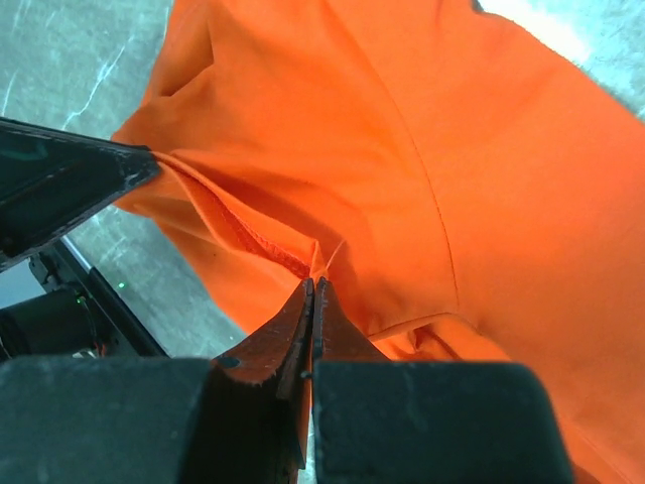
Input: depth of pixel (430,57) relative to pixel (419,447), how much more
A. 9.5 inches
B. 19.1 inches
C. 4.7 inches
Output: C
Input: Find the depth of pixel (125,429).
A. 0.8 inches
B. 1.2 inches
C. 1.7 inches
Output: B
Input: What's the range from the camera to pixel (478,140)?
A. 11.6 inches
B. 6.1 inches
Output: B
